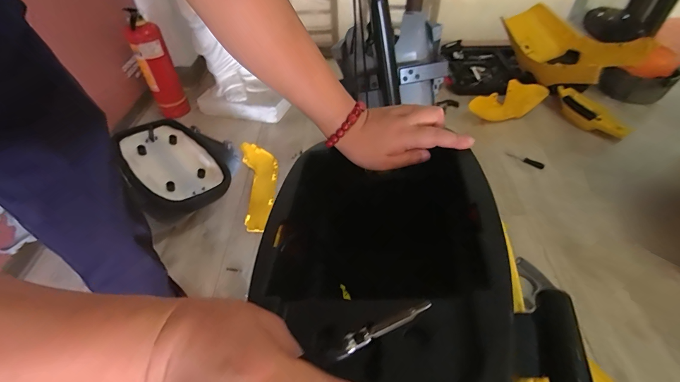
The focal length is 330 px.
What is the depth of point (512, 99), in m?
1.53
